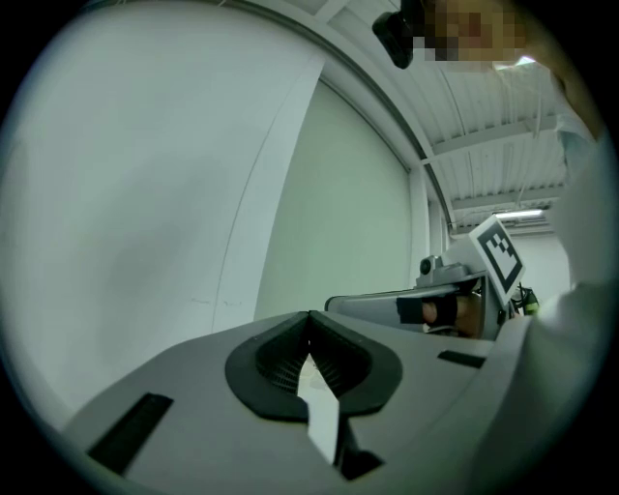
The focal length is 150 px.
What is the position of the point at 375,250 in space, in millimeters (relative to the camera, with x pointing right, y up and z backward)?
(448, -34, -934)

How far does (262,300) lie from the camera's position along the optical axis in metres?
0.485

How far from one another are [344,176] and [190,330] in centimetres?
93.4

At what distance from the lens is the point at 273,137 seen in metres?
0.373

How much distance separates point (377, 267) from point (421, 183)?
1405 mm

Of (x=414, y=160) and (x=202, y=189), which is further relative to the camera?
(x=414, y=160)

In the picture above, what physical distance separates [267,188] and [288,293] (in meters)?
0.386

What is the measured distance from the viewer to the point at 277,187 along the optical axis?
376mm

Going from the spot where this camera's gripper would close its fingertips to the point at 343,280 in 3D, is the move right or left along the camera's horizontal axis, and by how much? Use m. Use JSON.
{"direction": "right", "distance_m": 0.170}

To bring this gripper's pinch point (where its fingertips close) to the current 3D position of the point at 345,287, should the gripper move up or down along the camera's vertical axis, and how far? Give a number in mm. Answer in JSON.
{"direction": "down", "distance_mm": 167}

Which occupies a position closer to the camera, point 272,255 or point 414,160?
point 272,255

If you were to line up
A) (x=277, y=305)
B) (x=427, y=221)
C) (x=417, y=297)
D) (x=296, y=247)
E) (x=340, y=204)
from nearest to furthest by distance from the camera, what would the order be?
(x=417, y=297) → (x=277, y=305) → (x=296, y=247) → (x=340, y=204) → (x=427, y=221)

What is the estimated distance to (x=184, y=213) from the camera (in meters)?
0.247

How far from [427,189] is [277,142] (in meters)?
2.602

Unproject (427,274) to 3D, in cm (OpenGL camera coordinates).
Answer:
(13.1, -3.1, -13.4)

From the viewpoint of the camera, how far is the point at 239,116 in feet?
1.022

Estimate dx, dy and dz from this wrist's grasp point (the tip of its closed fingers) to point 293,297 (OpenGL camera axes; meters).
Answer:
(-0.071, -0.151, -0.447)

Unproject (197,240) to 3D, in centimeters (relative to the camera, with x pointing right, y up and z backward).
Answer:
(-23.5, 1.2, -26.4)

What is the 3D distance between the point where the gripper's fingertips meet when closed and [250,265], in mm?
261

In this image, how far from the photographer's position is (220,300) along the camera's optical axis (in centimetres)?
28.1

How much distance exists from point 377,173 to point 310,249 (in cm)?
92.2

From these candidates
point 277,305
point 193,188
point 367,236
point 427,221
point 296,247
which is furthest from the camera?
point 427,221

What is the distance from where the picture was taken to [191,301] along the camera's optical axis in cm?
24.6

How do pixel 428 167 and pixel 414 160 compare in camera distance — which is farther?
pixel 428 167

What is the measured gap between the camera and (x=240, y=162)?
319mm

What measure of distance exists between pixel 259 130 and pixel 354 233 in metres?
0.663

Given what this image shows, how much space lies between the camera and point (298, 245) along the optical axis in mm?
588
